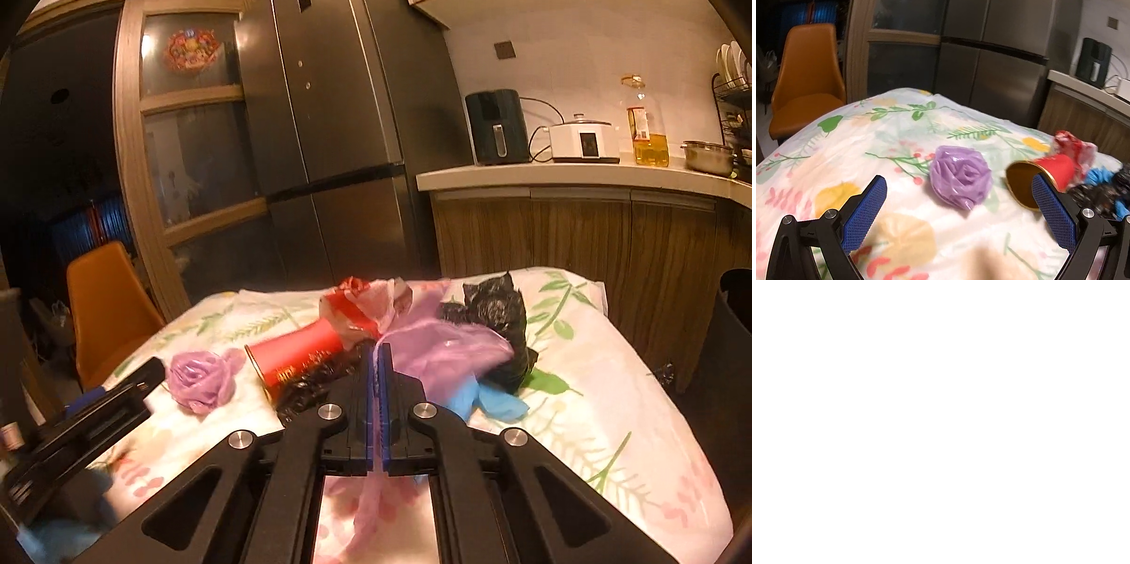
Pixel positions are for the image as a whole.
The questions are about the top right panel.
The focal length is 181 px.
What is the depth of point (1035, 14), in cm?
64.1
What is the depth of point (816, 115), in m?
0.633
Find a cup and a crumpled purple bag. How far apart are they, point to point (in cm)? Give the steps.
Cup: pixel (1061, 169), depth ≈ 19.3 cm
Crumpled purple bag: pixel (959, 178), depth ≈ 17.8 cm
Offset across the image ≈ 12.6 cm
Depth offset = 19.3 - 17.8 = 1.5 cm
Distance = √(offset across the image² + depth offset²) = √(12.6² + 1.5²) = 12.7 cm
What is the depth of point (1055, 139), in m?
0.257
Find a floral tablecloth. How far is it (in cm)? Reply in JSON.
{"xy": [891, 234], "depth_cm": 13.2}
